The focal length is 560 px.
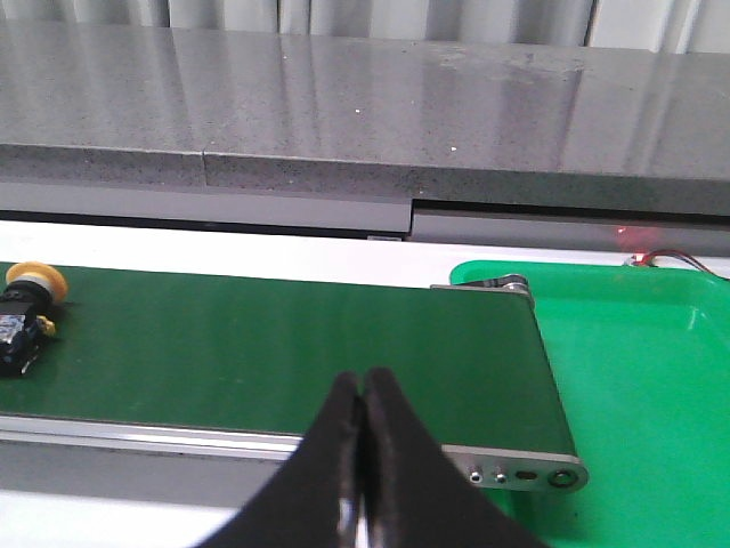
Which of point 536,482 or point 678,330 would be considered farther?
point 678,330

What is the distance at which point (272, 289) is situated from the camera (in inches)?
16.92

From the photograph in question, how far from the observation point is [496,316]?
1.340 feet

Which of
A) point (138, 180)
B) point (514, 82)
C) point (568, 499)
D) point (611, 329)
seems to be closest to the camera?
point (568, 499)

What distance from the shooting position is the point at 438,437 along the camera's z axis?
1.034 feet

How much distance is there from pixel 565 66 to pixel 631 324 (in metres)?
0.580

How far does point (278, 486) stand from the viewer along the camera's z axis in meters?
0.073

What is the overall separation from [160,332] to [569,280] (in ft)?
1.197

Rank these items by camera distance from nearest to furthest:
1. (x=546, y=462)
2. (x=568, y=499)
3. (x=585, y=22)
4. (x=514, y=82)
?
(x=546, y=462) → (x=568, y=499) → (x=514, y=82) → (x=585, y=22)

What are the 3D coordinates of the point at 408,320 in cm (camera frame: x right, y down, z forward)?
(3.4, 4.3, 40.3)

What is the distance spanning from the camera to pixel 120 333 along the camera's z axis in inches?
15.07

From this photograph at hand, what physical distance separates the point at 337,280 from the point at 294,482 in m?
0.490

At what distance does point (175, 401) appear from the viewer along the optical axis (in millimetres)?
333

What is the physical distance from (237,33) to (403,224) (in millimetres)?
655

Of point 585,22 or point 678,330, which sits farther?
point 585,22

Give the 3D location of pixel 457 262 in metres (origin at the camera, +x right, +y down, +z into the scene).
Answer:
(0.103, 0.001, 0.597)

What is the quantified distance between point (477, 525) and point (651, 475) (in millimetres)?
375

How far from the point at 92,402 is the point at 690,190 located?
22.32 inches

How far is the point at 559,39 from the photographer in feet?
3.551

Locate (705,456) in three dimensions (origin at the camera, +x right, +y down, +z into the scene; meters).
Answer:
(0.236, 0.134, 0.389)

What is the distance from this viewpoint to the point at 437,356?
37.2 cm

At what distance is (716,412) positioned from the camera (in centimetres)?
42.3

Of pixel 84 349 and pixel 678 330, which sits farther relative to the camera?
pixel 678 330
